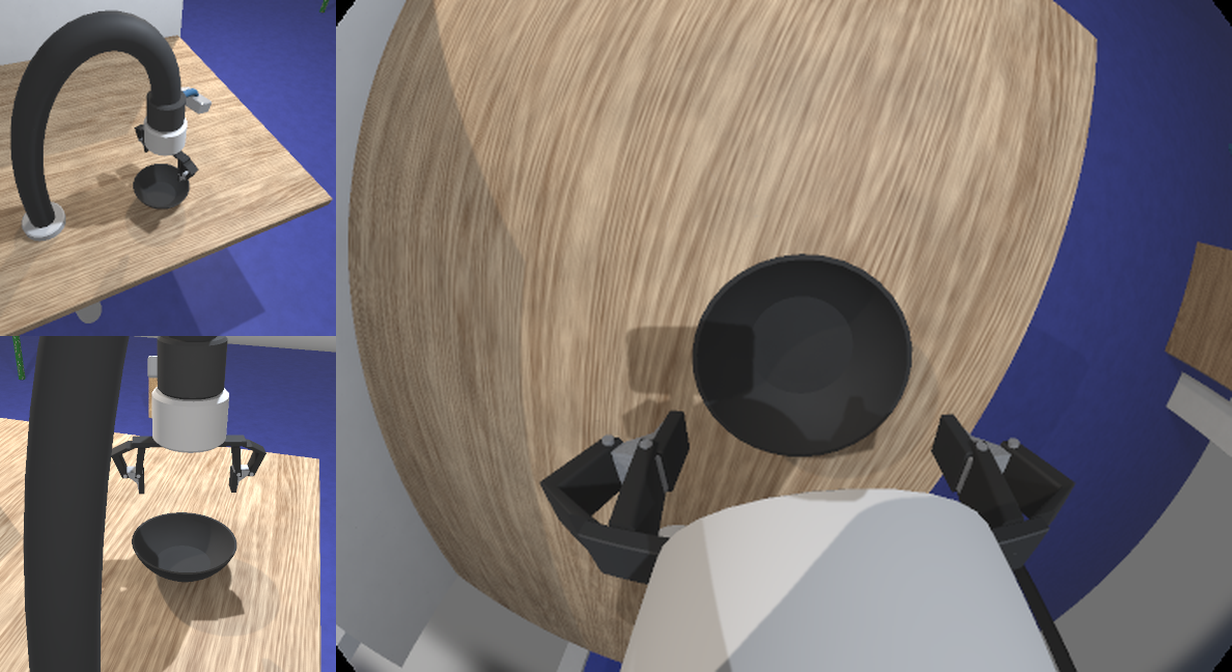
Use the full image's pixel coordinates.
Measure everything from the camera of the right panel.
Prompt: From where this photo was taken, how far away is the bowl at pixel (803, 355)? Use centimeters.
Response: 23.2 cm

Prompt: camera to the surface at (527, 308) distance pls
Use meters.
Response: 0.226 m

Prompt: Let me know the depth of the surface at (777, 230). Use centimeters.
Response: 20.8 cm

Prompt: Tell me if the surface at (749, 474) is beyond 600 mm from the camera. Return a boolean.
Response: false

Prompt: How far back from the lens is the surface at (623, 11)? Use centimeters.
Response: 14.9 cm

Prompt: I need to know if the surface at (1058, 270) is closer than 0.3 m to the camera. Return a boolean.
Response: false

